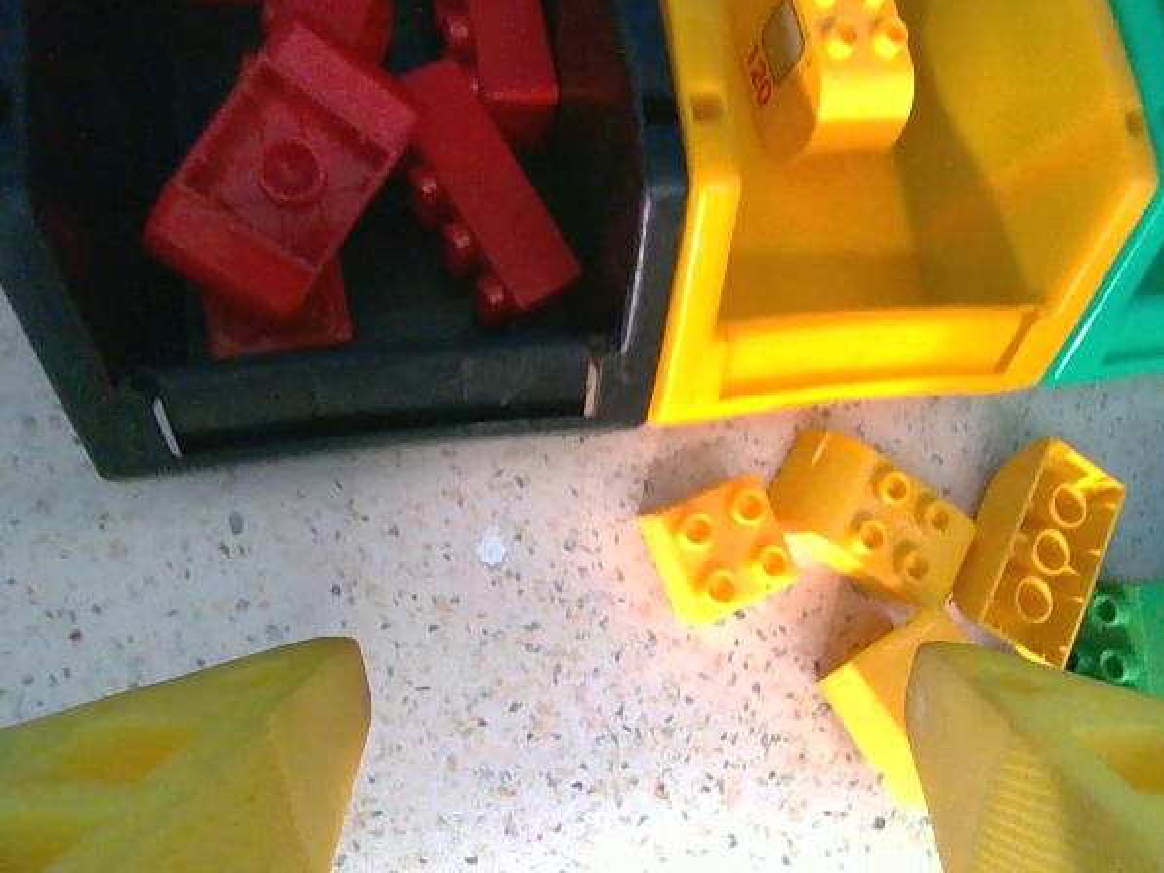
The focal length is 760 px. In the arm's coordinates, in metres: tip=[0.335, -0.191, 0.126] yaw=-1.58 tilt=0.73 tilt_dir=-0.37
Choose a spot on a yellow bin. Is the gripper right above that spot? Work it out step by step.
Yellow bin: pixel (879, 336)
Going straight down, the gripper lands at: (507, 617)
Gap right in the picture ≈ 0.087 m
Gap up in the picture ≈ 0.071 m
Picture right, in the arm's axes = (cos(yaw), sin(yaw)) = (cos(-1.58), sin(-1.58)) = (-0.009, -1.000)
Picture up, in the arm's axes = (-sin(yaw), cos(yaw)) = (1.000, -0.009)
Move = gap right × picture right + gap up × picture up = 0.087 × (-0.009, -1.000) + 0.071 × (1.000, -0.009) = (0.070, -0.088) m
New position = tip + move = (0.335, -0.191) + (0.070, -0.088) = (0.405, -0.279) m
Distance to move = √(0.070² + (-0.088)²) = 0.112 m
Lined up (within 0.02 m)? 0.112 ≥ 0.02, so no
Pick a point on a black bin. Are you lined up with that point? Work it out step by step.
Black bin: pixel (374, 395)
Going straight down, the gripper lands at: (507, 617)
Gap right in the picture ≈ -0.035 m
Gap up in the picture ≈ 0.050 m
Picture right, in the arm's axes = (cos(yaw), sin(yaw)) = (cos(-1.58), sin(-1.58)) = (-0.009, -1.000)
Picture up, in the arm's axes = (-sin(yaw), cos(yaw)) = (1.000, -0.009)
Move = gap right × picture right + gap up × picture up = -0.035 × (-0.009, -1.000) + 0.050 × (1.000, -0.009) = (0.050, 0.035) m
New position = tip + move = (0.335, -0.191) + (0.050, 0.035) = (0.385, -0.156) m
Distance to move = √(0.050² + 0.035²) = 0.061 m
Lined up (within 0.02 m)? 0.061 ≥ 0.02, so no
